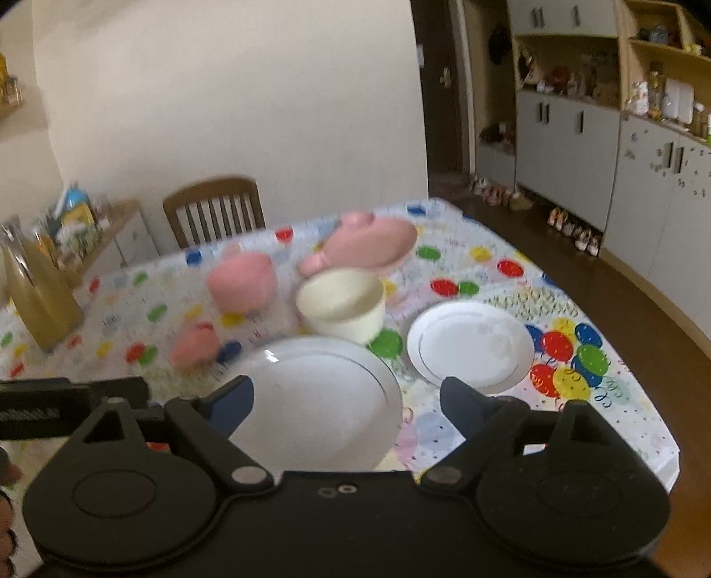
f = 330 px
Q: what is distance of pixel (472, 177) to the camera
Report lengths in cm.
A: It's roughly 284.2 centimeters from the lens.
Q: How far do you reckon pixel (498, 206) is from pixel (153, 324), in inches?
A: Approximately 104.1 inches.
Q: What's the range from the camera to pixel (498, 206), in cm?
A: Pixel (498, 206) sits about 246.1 centimeters away.
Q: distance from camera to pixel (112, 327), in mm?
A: Maybe 523 millimeters.
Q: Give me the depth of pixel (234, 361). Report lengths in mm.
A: It's 420 millimeters away.
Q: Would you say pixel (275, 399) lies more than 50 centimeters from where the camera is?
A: no
